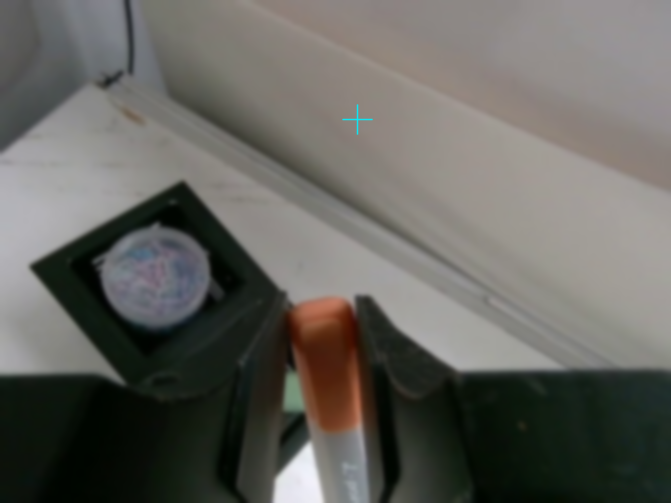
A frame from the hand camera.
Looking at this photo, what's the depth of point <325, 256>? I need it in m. 0.454 m
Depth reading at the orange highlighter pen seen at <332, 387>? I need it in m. 0.140 m
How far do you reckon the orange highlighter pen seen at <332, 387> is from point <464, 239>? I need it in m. 0.369 m
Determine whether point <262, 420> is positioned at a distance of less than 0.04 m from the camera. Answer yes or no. no
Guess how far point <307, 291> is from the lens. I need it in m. 0.429 m
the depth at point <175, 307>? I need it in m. 0.249 m
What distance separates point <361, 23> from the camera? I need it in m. 0.330 m
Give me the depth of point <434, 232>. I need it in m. 0.488 m
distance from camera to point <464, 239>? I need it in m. 0.471 m
